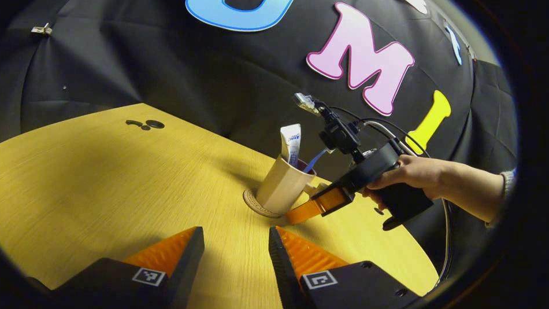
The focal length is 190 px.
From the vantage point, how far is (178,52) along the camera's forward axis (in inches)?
15.20

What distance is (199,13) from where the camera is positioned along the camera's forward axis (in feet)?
1.041

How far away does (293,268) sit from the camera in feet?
0.299

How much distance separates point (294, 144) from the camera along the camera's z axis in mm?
303

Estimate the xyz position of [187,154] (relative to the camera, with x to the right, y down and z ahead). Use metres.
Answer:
(-0.185, 0.000, 0.364)

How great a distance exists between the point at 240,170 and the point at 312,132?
266 millimetres

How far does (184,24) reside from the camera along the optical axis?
33.6cm

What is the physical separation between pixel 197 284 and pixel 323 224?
303 millimetres

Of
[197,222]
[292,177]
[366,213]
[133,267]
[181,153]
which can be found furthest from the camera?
[366,213]

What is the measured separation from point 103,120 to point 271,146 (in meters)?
0.489

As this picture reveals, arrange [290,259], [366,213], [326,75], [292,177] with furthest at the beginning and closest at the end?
1. [366,213]
2. [326,75]
3. [292,177]
4. [290,259]

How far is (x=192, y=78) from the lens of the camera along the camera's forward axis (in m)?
0.444

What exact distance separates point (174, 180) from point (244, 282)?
20.9 cm

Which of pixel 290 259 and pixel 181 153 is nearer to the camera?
pixel 290 259

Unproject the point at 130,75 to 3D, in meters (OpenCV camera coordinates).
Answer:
(-0.427, -0.278, 0.388)

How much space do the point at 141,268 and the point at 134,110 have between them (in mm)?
517

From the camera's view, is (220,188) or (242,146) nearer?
(220,188)

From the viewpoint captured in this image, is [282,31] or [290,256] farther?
[282,31]

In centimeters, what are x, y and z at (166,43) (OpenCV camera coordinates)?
(-28.4, -35.7, 36.1)

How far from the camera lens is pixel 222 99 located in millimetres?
491

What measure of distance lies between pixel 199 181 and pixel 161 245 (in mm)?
220

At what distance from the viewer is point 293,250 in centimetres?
11.3

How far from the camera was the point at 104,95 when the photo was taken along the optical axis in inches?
14.45
